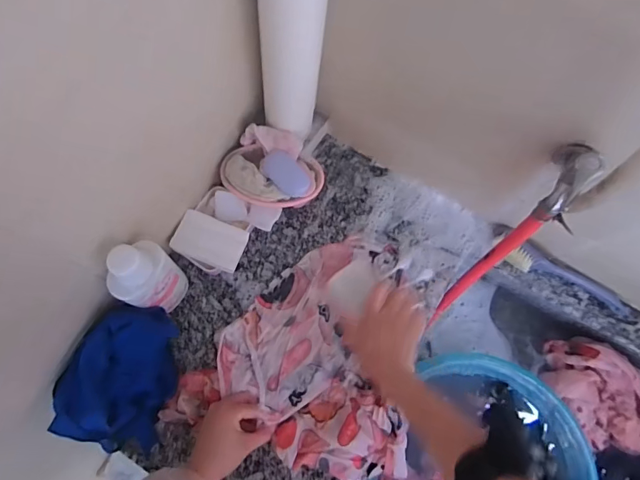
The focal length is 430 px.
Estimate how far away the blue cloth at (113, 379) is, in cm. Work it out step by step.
Edge pixels: (114, 305), (113, 452)
True span: about 20.2 cm
Span in pixels = sqrt((114 - 113)^2 + (452 - 305)^2) = 147 px
Distance = focal length * true span / span in pixels = 430 * 20.2 / 147 = 59.1 cm
